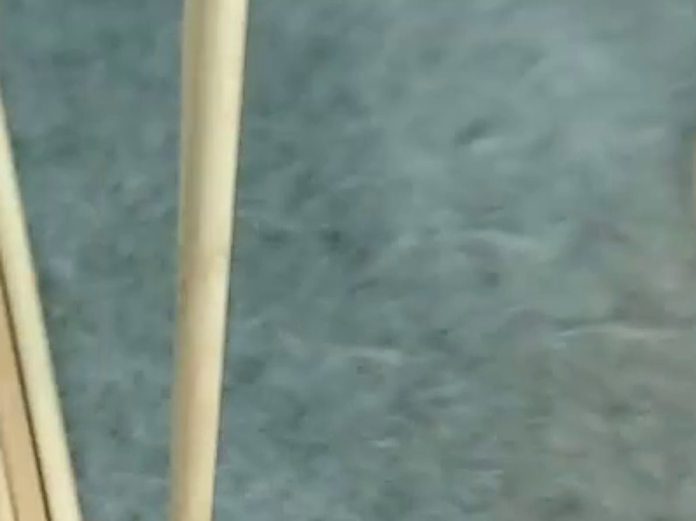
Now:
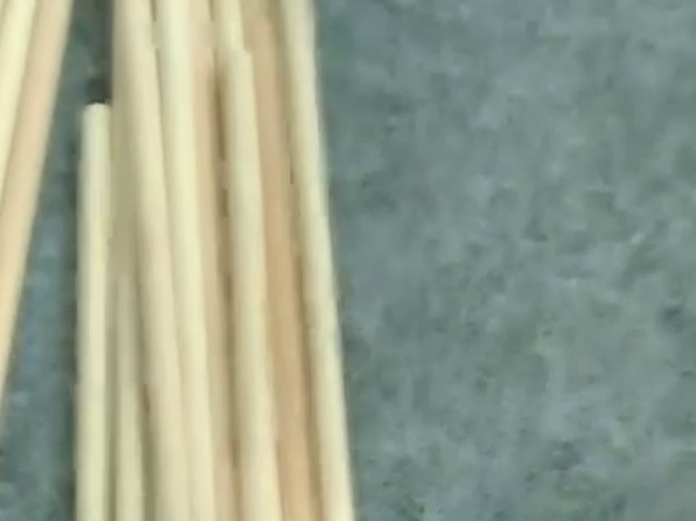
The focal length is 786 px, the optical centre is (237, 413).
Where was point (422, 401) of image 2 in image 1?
[121, 330]
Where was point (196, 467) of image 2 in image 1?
out of view
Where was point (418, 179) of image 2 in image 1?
[96, 127]
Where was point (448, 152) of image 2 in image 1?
[121, 102]
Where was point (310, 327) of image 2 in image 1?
[2, 269]
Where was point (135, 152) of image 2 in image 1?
out of view
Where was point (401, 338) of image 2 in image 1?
[96, 274]
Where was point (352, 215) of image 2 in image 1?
[39, 164]
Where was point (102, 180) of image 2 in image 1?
out of view
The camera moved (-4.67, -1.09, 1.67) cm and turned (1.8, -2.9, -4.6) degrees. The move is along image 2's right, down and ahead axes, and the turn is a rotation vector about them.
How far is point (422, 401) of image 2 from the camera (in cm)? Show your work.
Same point in image 1: (121, 330)
Lens distortion: small
Corrected for the turn = (121, 330) rotated by (-1.8, 2.9, 4.6) degrees = (168, 348)
Shift in x = 168 - 422 = -254 px
Pixels from centre = 168 - 237 = -69 px
Depth = (focal length · move right - pixels from centre · move ahead) / shift = (786 · (-4.67) - (-69) · 1.67) / (-254) = (-3670.62 - (-115.23)) / (-254) = -3555.39 / (-254) = 14.0 cm
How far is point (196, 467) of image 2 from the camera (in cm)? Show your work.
Same point in image 1: out of view, so can't triangulate
Depth by eye ≈ 13.4 cm
